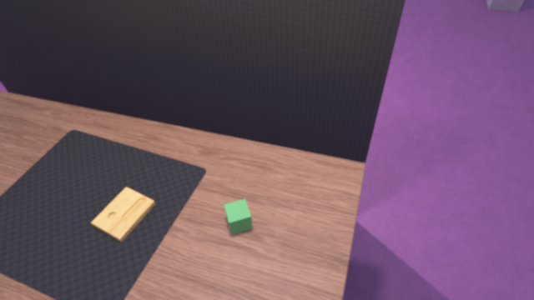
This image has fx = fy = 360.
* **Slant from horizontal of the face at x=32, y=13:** 90 deg
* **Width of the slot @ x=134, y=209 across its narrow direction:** 2.6 cm
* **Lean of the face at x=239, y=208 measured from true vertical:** 90 deg
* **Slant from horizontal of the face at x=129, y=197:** 0 deg
